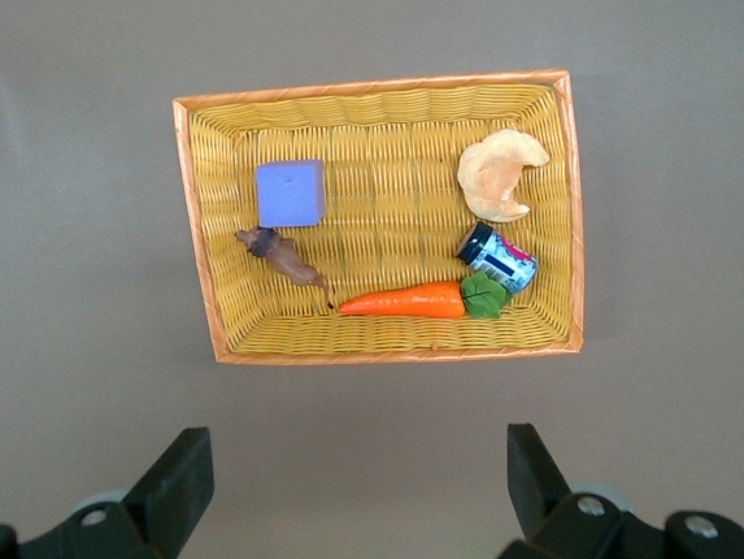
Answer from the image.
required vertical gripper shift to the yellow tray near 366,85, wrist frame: 0.18 m up
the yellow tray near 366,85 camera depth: 0.48 m
